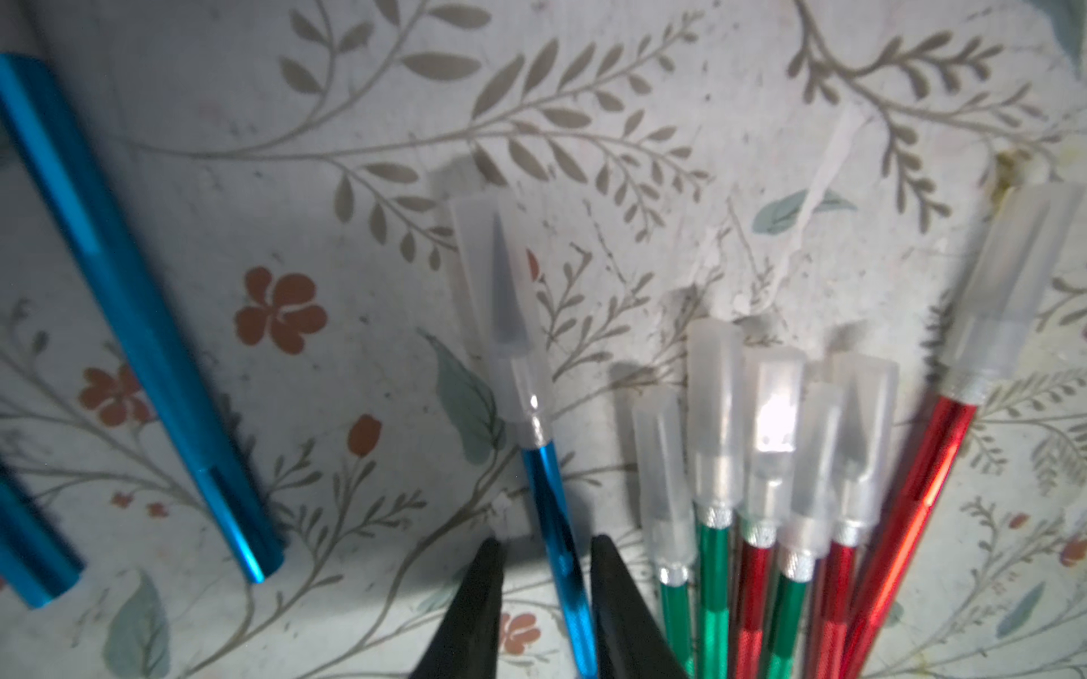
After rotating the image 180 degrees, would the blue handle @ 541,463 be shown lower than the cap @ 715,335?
no
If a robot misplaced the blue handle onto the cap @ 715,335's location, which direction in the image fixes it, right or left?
left
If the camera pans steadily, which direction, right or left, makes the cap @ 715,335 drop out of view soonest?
left
